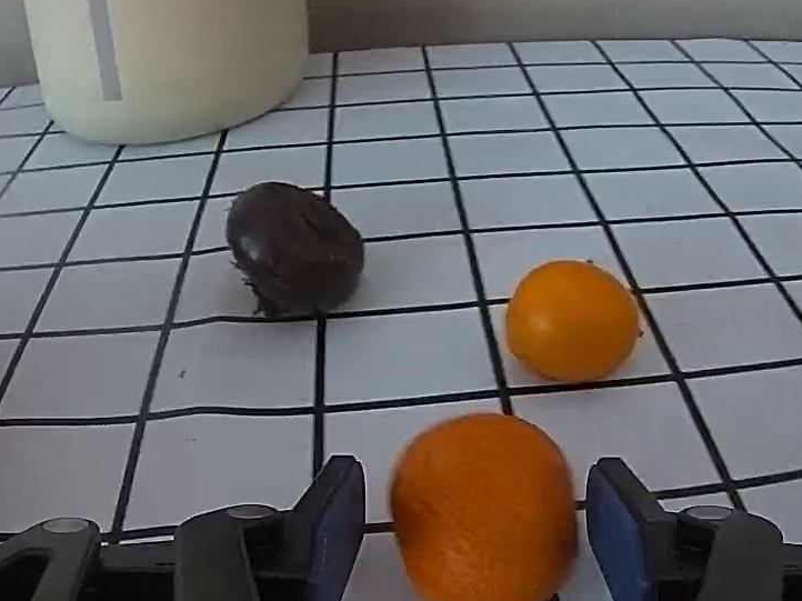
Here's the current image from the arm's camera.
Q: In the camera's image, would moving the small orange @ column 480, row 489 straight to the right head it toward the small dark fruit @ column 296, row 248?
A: no
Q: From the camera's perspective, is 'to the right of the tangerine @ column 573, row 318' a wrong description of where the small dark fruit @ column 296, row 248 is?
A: yes
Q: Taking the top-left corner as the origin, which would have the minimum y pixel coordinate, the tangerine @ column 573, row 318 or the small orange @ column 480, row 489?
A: the tangerine
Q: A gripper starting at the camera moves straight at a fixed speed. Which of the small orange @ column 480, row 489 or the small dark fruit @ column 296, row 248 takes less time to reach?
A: the small orange
